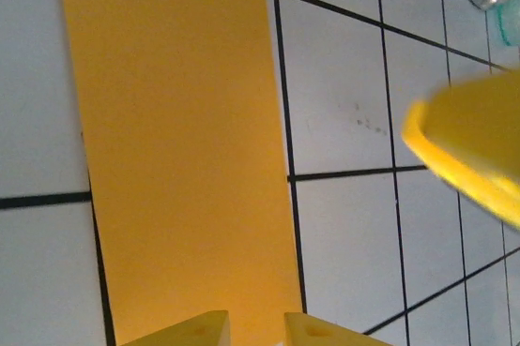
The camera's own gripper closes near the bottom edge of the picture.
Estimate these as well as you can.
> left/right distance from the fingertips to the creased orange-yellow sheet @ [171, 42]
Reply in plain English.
Maybe 0.035m to the left.
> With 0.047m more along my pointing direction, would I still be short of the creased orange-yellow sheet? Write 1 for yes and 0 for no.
1
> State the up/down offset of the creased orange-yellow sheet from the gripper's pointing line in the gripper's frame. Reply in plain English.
Around 0.060m up, I think.
